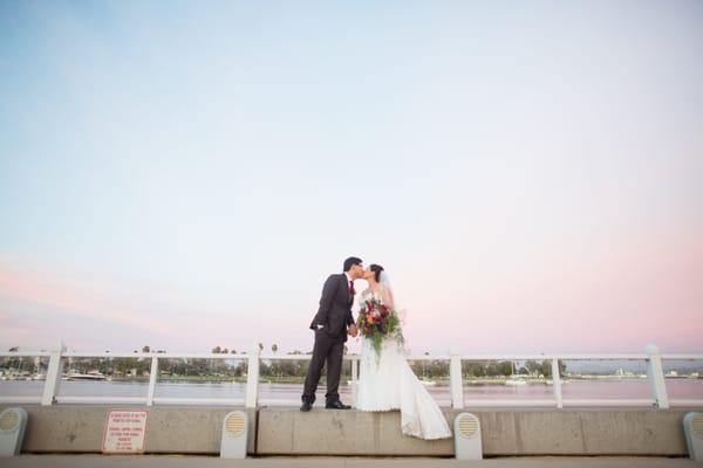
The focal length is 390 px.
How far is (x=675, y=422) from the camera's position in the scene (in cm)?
533

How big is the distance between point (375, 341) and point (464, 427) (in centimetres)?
159

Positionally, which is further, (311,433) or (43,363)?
(43,363)

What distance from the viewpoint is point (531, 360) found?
5832mm

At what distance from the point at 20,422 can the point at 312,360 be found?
4.10 meters

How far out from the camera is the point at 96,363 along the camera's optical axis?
6.44 meters

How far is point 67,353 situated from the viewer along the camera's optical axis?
6.19 meters

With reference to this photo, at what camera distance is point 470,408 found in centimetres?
561

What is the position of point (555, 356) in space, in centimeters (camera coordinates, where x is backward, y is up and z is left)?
(-572, -181, -302)

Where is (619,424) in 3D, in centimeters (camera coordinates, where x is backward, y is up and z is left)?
(-536, -264, -371)

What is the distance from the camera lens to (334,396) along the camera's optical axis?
223 inches

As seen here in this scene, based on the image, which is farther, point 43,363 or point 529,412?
point 43,363

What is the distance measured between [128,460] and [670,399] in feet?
25.3

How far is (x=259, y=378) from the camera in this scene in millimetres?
5922

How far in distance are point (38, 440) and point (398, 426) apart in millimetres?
5131

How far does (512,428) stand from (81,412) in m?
6.14

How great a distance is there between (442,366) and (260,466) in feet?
9.66

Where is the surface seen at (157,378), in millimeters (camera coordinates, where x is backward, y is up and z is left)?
(-6023, -2252, 3017)

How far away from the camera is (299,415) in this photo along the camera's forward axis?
5.36 meters

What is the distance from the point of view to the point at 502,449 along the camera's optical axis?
5293mm

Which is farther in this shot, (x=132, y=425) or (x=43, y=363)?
(x=43, y=363)
